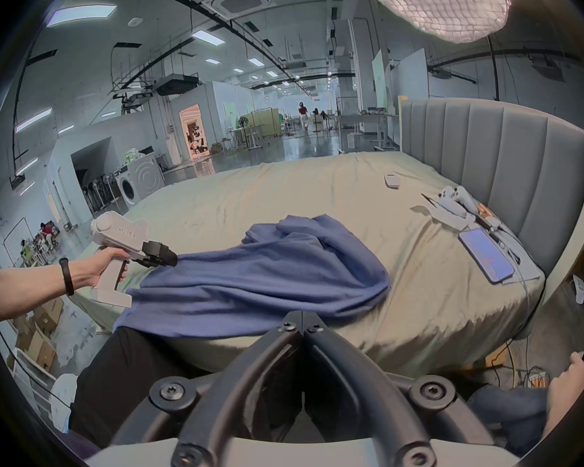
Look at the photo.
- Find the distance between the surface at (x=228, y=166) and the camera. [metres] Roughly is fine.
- 4.04 metres
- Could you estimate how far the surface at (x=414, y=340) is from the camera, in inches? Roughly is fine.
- 8 inches
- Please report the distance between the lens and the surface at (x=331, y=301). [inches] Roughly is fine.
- 11 inches
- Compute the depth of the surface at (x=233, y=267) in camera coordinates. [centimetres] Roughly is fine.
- 39 centimetres
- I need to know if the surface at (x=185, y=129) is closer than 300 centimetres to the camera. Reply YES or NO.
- NO
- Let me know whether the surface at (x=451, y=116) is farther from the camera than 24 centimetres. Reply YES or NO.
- YES
